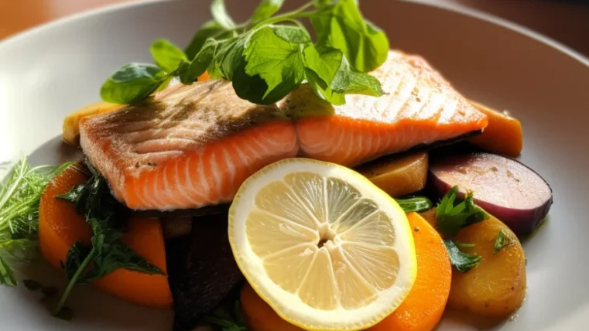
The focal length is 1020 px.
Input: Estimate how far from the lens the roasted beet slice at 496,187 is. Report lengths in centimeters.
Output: It's about 37.4 centimeters away.
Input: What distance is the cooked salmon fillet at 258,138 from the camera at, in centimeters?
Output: The cooked salmon fillet at 258,138 sits about 34.8 centimeters away.
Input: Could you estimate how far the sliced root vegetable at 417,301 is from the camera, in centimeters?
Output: It's roughly 32.7 centimeters from the lens.
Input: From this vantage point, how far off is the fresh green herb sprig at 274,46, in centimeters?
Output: It's 33.7 centimeters away.
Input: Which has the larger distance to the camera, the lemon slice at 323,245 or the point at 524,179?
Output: The point at 524,179.
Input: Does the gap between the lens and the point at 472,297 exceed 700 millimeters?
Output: Nope.
